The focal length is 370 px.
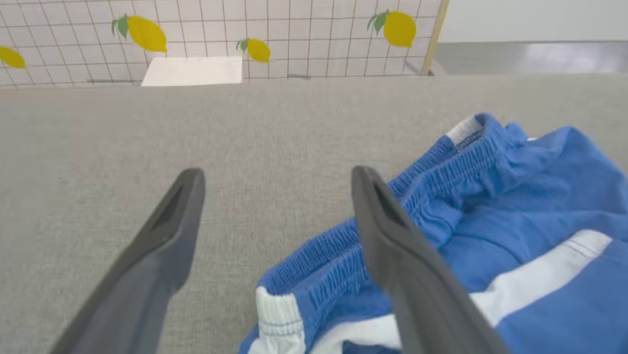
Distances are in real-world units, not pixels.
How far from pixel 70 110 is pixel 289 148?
0.231 m

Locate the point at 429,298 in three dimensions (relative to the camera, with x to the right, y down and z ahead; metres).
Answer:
(0.021, 0.022, 0.073)

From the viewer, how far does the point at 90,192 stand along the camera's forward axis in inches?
10.30

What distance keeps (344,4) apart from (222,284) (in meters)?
0.769

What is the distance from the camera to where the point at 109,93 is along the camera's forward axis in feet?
1.205

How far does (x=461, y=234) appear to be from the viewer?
23.0 centimetres

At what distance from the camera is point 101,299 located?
0.210 feet

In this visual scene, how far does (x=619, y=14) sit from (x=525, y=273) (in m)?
1.361

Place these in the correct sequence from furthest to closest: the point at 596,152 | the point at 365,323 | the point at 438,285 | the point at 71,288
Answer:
the point at 596,152 → the point at 71,288 → the point at 365,323 → the point at 438,285

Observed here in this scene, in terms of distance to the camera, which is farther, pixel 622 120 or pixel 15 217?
pixel 622 120

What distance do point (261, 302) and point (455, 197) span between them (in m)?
0.132

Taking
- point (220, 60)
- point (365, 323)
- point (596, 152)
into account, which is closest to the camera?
point (365, 323)

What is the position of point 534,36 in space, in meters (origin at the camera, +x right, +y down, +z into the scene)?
(0.663, -0.427, 1.175)

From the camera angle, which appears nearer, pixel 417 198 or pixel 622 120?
pixel 417 198

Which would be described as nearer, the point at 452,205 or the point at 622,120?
the point at 452,205

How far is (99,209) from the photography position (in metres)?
0.251

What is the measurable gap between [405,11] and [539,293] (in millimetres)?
801

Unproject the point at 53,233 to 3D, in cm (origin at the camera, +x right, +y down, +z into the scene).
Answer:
(-17.9, 4.0, 23.4)

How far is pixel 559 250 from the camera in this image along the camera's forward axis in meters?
0.224

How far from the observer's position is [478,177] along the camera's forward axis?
231 mm

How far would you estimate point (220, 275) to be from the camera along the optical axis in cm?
22.3

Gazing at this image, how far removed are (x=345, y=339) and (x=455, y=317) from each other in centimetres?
10.2

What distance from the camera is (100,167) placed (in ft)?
0.917
